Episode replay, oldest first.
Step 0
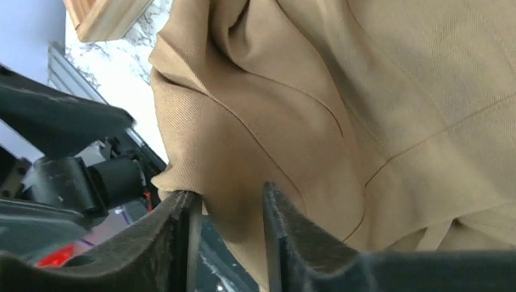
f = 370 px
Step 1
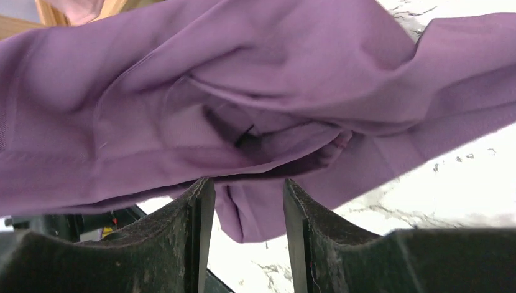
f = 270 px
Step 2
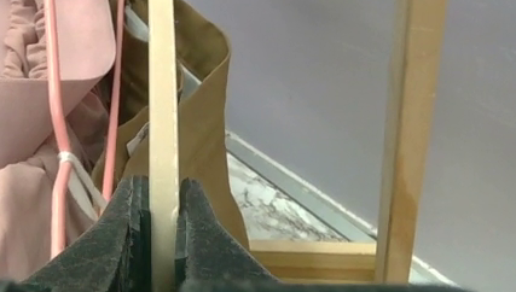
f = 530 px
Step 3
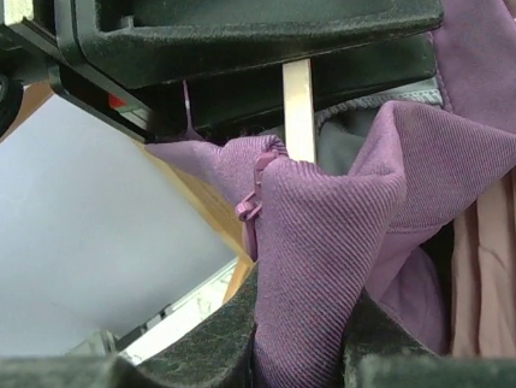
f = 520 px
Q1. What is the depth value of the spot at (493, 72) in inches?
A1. 6.0

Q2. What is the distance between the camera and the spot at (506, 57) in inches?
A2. 5.9

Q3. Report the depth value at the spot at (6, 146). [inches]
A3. 21.4

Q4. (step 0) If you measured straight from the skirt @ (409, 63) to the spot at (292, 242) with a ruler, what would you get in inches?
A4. 4.9

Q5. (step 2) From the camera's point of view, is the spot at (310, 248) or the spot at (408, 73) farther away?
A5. spot at (310, 248)

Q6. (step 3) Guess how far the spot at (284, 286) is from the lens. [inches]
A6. 3.5

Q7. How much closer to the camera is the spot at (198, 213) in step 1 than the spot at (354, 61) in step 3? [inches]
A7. 1.8

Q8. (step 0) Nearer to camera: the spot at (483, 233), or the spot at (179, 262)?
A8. spot at (179, 262)

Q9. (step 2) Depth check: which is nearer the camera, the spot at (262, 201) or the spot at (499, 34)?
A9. spot at (499, 34)

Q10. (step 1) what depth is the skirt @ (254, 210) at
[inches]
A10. 10.5

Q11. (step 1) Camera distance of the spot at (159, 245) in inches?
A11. 2.7

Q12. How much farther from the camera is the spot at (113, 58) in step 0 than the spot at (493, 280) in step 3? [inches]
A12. 12.1

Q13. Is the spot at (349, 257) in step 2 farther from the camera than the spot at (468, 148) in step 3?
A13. Yes.

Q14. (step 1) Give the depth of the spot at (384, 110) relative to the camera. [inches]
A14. 7.5

